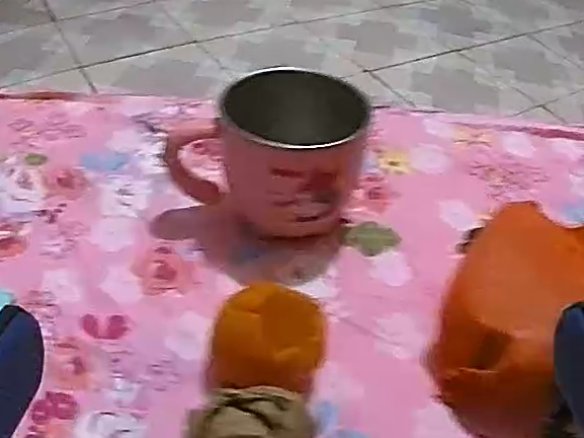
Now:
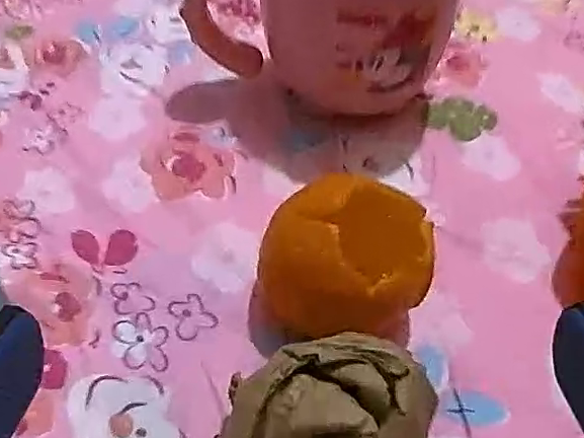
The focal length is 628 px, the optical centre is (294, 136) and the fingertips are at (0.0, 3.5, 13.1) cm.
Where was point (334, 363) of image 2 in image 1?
[249, 400]
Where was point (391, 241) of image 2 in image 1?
[293, 327]
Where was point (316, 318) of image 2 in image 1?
[243, 376]
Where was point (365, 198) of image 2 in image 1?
[277, 298]
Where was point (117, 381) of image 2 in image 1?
[112, 416]
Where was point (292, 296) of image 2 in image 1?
[228, 361]
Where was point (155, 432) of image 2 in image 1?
out of view
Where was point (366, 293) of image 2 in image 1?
[274, 359]
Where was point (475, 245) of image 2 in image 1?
[369, 332]
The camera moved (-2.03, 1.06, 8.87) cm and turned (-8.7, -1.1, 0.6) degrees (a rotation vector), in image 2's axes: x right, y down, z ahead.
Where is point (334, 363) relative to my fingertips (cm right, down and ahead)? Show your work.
Match in image 1: (249, 400)
Lens distortion: too large to triangulate
Depth ≈ 13.5 cm
Right of the camera ≈ 0.9 cm
Down from the camera ≈ 5.1 cm
From the fingertips = (right, down, depth) − fingertips = (0.9, 5.1, 13.5) − (0.0, 3.5, 13.1) = (0.9, 1.6, 0.4) cm
Between the fingers? maybe
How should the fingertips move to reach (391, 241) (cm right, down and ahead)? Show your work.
Match in image 1: (293, 327)
Lens distortion: small
With the camera's turn undone = (293, 327) rotated by (8.7, 1.1, -0.6) degrees = (306, 227)
Parallax in x = 306 − 391 = -85 px
Pixels from centre = 306 − 294 = 12 px
Depth = (focal length × move right − pixels from centre × move ahead) ÷ parallax = (628 × (-2.03) − 12 × 8.87) ÷ (-85) = (-1274.84 − 106.44) ÷ (-85) = -1381.28 ÷ (-85) = 16.3 cm
Right of the camera = (x − centre x) × depth ÷ focal length = (391 − 294) × 16.3 ÷ 628 = 2.5 cm
Down from the camera = (y − centre y) × depth ÷ focal length = (241 − 136) × 16.3 ÷ 628 = 2.7 cm
From the fingertips = (right, down, depth) − fingertips = (2.5, 2.7, 16.3) − (0.0, 3.5, 13.1) = (2.5, -0.8, 3.2) cm
Between the fingers? no
